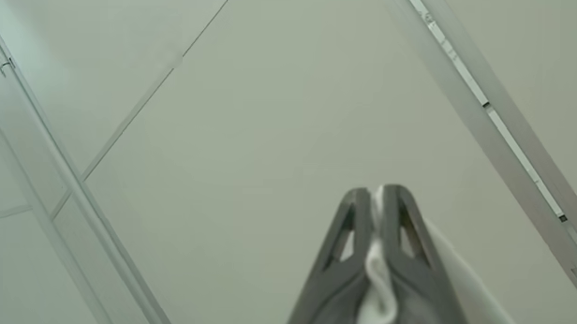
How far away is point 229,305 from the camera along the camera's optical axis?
3.617 ft

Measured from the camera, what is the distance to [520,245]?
70.0 centimetres

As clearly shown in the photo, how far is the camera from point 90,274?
1.302 meters

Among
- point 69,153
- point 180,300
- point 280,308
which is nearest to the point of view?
point 280,308

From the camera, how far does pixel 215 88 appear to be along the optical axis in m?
0.977

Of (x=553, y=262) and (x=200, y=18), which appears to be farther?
(x=200, y=18)

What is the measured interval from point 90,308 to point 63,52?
25.03 inches

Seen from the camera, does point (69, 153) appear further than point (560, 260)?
Yes

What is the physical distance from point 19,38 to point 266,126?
2.670 ft

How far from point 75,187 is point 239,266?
0.513 metres

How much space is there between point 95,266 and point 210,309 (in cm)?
35.5

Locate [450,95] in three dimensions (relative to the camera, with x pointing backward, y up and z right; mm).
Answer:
(-715, 106, 258)

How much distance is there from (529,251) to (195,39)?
0.753 m

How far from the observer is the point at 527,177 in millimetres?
674

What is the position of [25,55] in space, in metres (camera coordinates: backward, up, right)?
(-1.329, 0.281, -0.688)

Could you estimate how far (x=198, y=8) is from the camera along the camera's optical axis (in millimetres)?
957

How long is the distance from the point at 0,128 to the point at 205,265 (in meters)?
0.697

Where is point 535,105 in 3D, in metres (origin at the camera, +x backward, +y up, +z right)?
(-0.650, 0.085, 0.369)

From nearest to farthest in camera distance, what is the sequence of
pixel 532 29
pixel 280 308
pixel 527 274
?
pixel 532 29, pixel 527 274, pixel 280 308

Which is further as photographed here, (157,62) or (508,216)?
(157,62)

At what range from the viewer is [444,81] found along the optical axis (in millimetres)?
713

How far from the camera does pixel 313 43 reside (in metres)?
0.834

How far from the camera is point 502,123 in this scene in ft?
2.237
